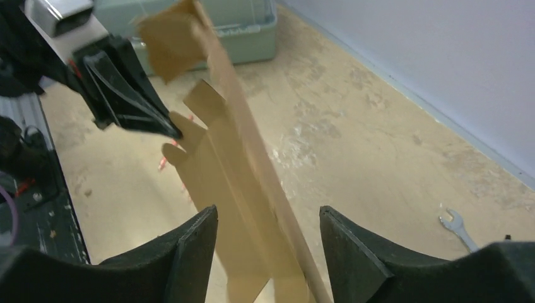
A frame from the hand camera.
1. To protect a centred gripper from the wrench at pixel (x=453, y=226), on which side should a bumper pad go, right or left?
right
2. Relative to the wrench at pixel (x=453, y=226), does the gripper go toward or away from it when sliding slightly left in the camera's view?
away from
